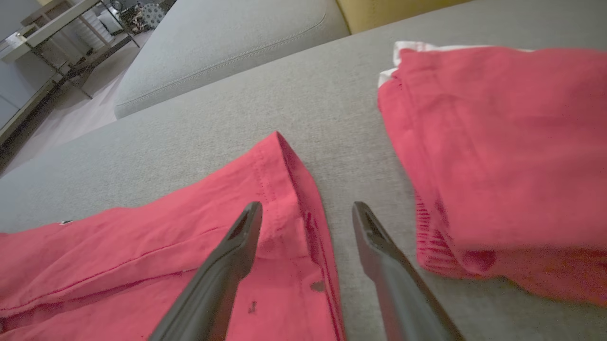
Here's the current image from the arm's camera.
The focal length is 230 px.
[request] is pixel [507, 196] further away than 10 cm from cam
Answer yes or no.
[reply] no
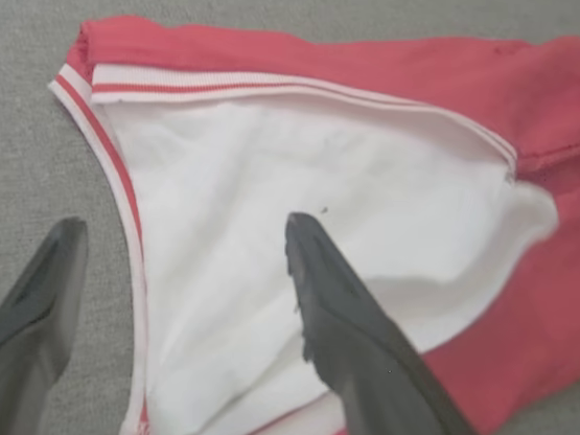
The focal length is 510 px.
[request] is pixel [214, 84] further away than 40 cm from cam
Answer yes or no.
[reply] no
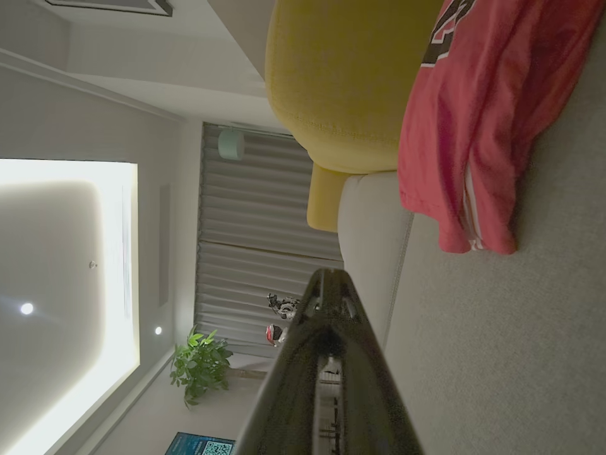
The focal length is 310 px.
[request] is pixel [423, 31] further away than 23 cm from cam
Answer yes or no.
[reply] yes
